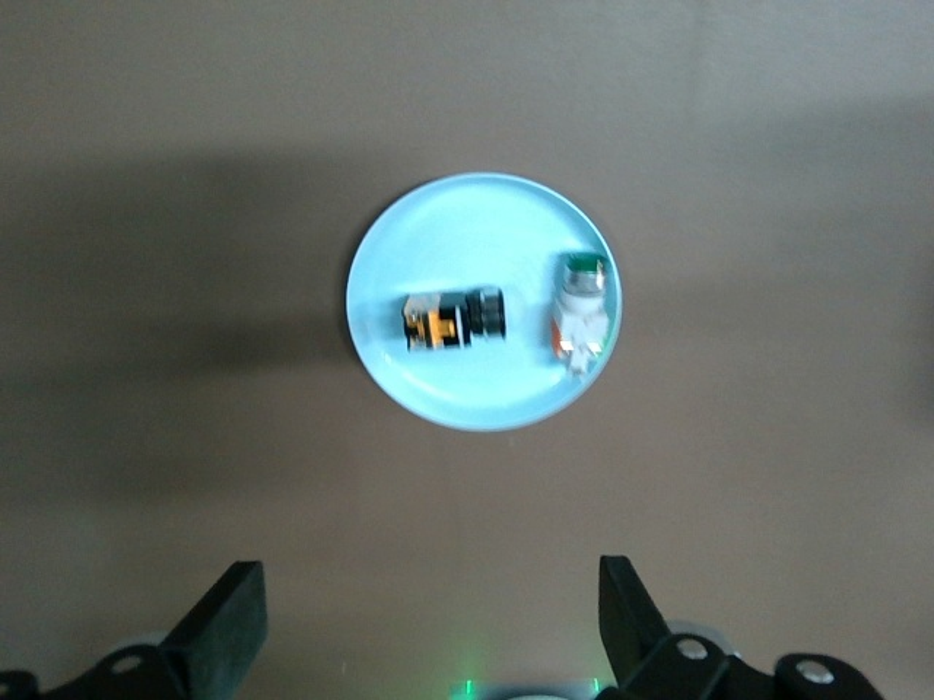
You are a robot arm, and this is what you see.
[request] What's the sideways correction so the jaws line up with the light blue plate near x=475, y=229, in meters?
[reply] 0.012 meters to the right
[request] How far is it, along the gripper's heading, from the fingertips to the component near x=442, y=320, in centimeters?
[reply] 21.0 centimeters
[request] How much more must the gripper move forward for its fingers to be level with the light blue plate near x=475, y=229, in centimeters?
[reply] 22.0 centimeters
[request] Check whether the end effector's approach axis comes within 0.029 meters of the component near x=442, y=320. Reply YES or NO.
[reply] NO
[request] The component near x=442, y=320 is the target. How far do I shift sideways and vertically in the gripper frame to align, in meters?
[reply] 0.009 meters to the left and 0.068 meters up
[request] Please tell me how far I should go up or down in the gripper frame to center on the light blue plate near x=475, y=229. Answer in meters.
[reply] 0.127 meters up
